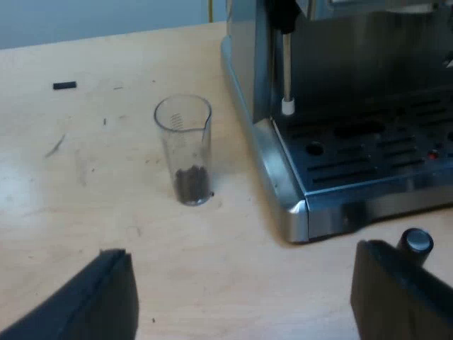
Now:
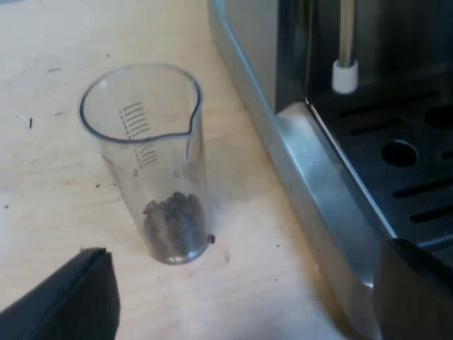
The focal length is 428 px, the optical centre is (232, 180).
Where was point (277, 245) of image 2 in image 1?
[249, 199]
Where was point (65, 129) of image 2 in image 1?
[126, 127]
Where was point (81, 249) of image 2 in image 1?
[137, 195]
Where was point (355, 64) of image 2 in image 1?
[293, 100]
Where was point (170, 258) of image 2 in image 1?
[189, 202]
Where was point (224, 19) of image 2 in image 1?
[229, 64]
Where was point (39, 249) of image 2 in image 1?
[113, 194]
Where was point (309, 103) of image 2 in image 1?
[272, 119]
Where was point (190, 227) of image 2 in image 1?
[200, 182]
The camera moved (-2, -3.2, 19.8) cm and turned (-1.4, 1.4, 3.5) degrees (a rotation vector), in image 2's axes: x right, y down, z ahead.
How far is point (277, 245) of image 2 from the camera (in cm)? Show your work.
Same point in image 1: (249, 199)
Lens distortion: small
With the camera's turn undone = (249, 199) rotated by (1.4, -1.4, -3.5) degrees = (239, 188)
Parallax in y = 188 - 245 = -57 px
Pixels from centre = 188 - 180 = 8 px
Depth = (focal length · move down - pixels from centre · move ahead) / parallax = (428 · (-3.2) - 8 · 19.8) / (-57) = (-1369.6 - 158.4) / (-57) = -1528 / (-57) = 26.8 cm
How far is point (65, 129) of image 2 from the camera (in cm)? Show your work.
Same point in image 1: (126, 127)
Lens distortion: small
With the camera's turn undone = (126, 127) rotated by (1.4, -1.4, -3.5) degrees = (111, 123)
Parallax in x = 111 - 65 = 46 px
Pixels from centre = 111 - 232 = -121 px
Depth = (focal length · move right - pixels from centre · move ahead) / parallax = (428 · (-2) - (-121) · 19.8) / 46 = (-856 - (-2395.8)) / 46 = 1539.8 / 46 = 33.5 cm
